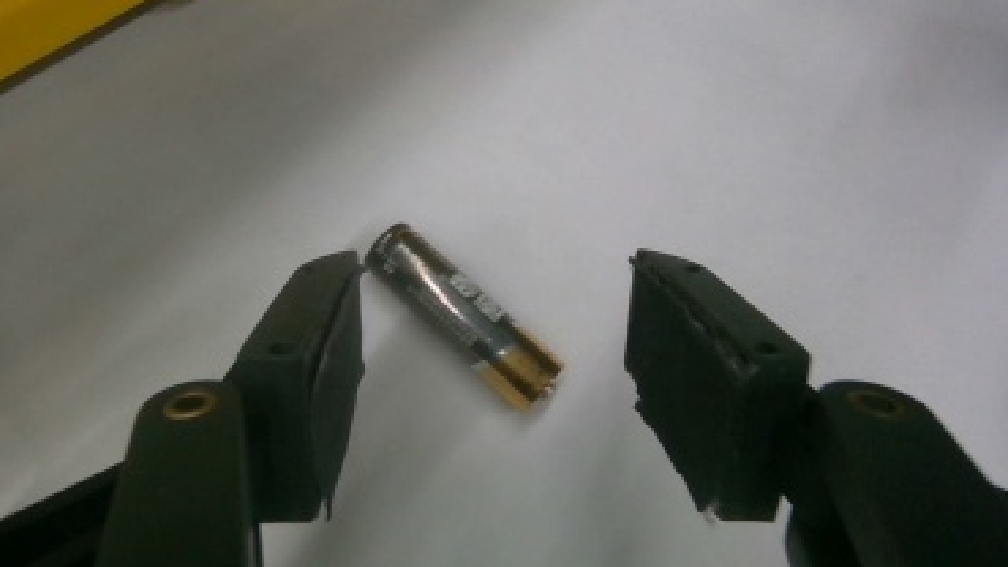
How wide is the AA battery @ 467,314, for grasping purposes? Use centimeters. Looks like 1.3 cm.
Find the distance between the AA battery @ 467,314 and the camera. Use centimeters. Its depth is about 13.0 cm.
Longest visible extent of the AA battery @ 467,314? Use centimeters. My estimate is 5.2 cm.
